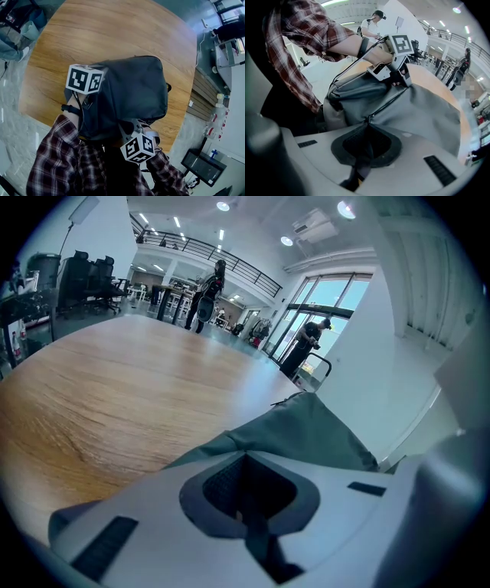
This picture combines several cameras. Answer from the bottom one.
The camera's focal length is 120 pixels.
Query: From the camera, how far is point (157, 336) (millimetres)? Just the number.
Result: 323
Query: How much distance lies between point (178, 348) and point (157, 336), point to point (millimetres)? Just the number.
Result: 113
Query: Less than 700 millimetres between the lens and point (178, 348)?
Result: yes
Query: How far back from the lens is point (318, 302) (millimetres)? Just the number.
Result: 3198
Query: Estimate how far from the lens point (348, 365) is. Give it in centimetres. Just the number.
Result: 203.6
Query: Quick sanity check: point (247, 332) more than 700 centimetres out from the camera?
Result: no
